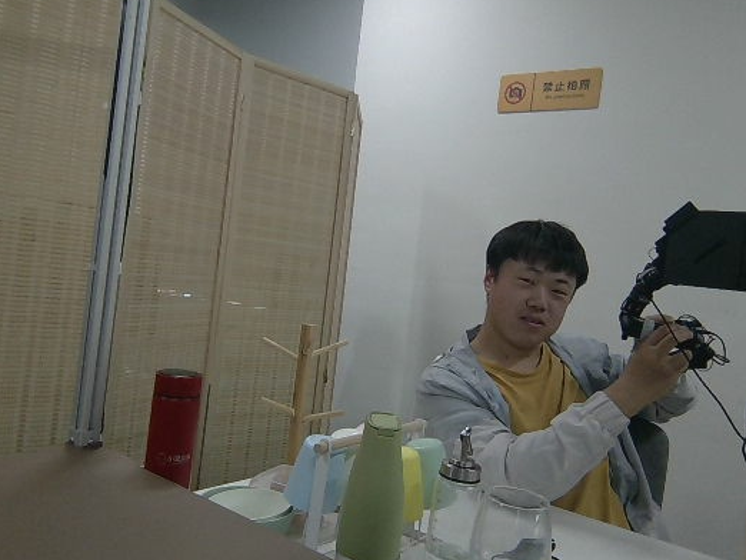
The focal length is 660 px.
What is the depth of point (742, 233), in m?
0.987
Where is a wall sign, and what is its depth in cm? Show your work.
Pixel: (549, 90)
Endpoints: (499, 95), (600, 87)
Size in the image = sqrt((600 - 499)^2 + (95 - 87)^2) = 101 px
Actual size: about 38.5 cm
Distance = focal length * actual size / size in the image = 660 * 38.5 / 101 = 251.6 cm
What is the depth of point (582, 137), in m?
2.442
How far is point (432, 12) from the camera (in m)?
2.851
